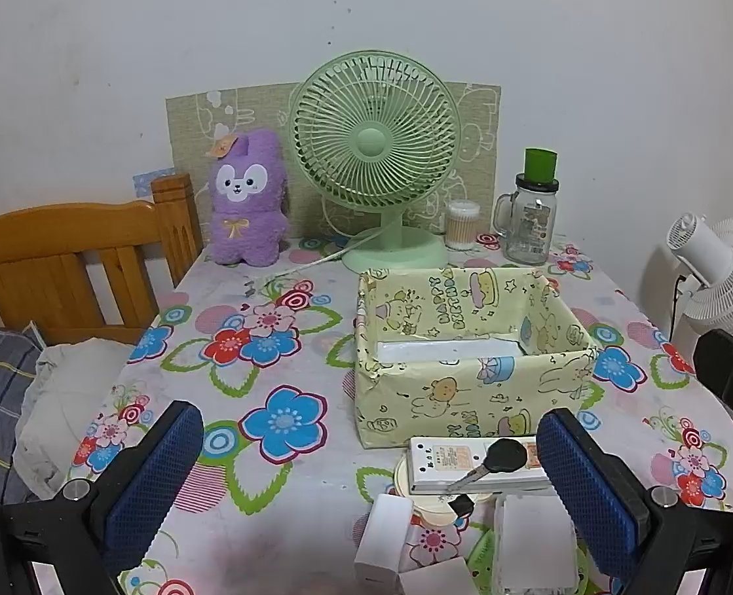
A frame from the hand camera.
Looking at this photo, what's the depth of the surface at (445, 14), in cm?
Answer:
54.8 centimetres
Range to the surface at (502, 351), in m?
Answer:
0.432 metres
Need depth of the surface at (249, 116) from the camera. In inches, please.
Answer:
24.6 inches
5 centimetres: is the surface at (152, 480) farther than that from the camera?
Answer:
yes
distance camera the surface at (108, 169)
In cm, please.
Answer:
64.2 centimetres
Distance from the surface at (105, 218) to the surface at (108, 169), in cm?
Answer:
9.9 centimetres
